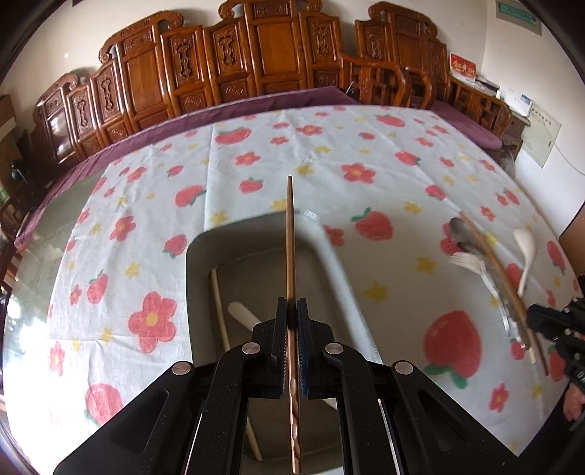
> The spot at [359, 144]: how much farther than the spot at [149, 253] (cm)?
Approximately 12.5cm.
> In terms of depth, which comes first from the camera: the spot at [395, 87] or the spot at [396, 162]?
The spot at [396, 162].
> Measure how far the spot at [341, 395] and the spot at [189, 116] are from each other. Measure in cm.
Approximately 117.1cm.
> I'm checking: the spot at [189, 116] further than 200cm from the camera? Reply YES or NO.
NO.
